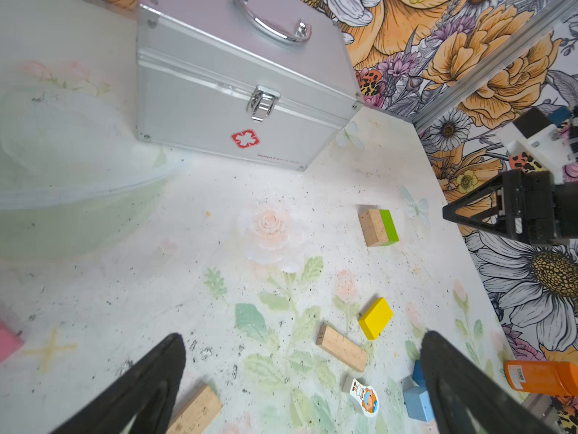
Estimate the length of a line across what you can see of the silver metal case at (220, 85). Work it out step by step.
Real size ≈ 25.6 cm
Edge pixels: (137, 85), (358, 85)
Size in pixels = 358 − 137 = 221 px
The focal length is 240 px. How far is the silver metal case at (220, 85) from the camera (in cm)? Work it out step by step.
Depth = focal length × real size ÷ size in pixels = 240 × 25.6 ÷ 221 = 27.8 cm
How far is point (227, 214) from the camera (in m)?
0.333
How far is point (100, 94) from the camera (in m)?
0.308
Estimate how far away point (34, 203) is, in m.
0.234
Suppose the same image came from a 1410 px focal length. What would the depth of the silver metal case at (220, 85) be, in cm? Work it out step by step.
Depth = focal length × real size ÷ size in pixels = 1410 × 25.6 ÷ 221 = 163.3 cm
